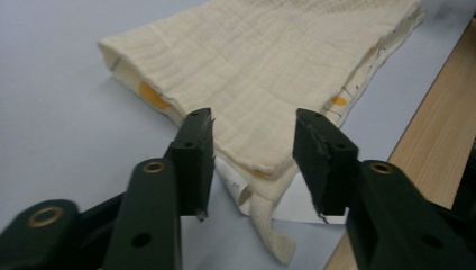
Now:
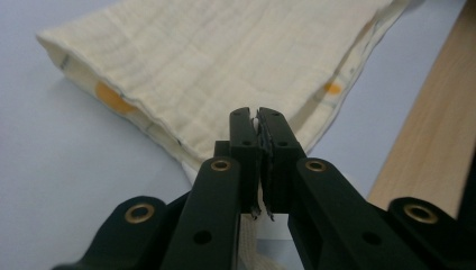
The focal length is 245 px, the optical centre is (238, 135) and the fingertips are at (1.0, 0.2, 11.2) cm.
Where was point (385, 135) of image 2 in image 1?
[385, 145]
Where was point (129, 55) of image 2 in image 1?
[168, 60]
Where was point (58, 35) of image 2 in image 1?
[115, 42]
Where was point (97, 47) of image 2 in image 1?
[144, 53]
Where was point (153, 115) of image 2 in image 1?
[184, 111]
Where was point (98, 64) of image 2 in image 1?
[144, 67]
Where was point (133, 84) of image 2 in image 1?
[170, 85]
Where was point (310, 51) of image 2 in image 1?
[321, 69]
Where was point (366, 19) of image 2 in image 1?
[371, 44]
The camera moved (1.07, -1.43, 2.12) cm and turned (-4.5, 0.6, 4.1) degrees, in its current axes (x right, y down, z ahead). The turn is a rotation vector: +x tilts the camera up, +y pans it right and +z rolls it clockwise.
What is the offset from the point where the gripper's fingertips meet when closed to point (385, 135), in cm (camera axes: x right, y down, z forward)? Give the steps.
Same point in image 1: (385, 145)
Lens distortion: small
Without the rotation = (385, 145) rotated by (4.5, -0.6, -4.1) degrees = (381, 115)
Disparity in y = 115 − 135 = -20 px
Pixels from centre = 115 − 135 = -20 px
Depth = (focal length × move down − pixels from centre × move ahead) ÷ disparity = (245 × (-1.43) − (-20) × 2.12) ÷ (-20) = (-350.35 − (-42.4)) ÷ (-20) = -307.95 ÷ (-20) = 15.4 cm
Right of the camera ≈ 9.4 cm
Down from the camera ≈ 0.0 cm
Offset = (right, down, depth) − fingertips = (9.4, 0.0, 15.4) − (1.0, 0.2, 11.2) = (8.4, -0.2, 4.2) cm
Would the fingertips close on that exact spot? no
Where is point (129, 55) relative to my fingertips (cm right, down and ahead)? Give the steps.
Same point in image 1: (168, 60)
Lens distortion: small
Without the rotation = (168, 60) rotated by (4.5, -0.6, -4.1) degrees = (157, 44)
Disparity in x = 157 − 129 = 28 px
Pixels from centre = 157 − 238 = -81 px
Depth = (focal length × move right − pixels from centre × move ahead) ÷ disparity = (245 × 1.07 − (-81) × 2.12) ÷ 28 = (262.15 − (-171.72)) ÷ 28 = 433.87 ÷ 28 = 15.5 cm
Right of the camera = (x − centre x) × depth ÷ focal length = (129 − 238) × 15.5 ÷ 245 = -6.9 cm
Down from the camera = (y − centre y) × depth ÷ focal length = (55 − 135) × 15.5 ÷ 245 = -5.1 cm
Offset = (right, down, depth) − fingertips = (-6.9, -5.1, 15.5) − (1.0, 0.2, 11.2) = (-7.9, -5.3, 4.3) cm
Would the fingertips close on that exact spot? no
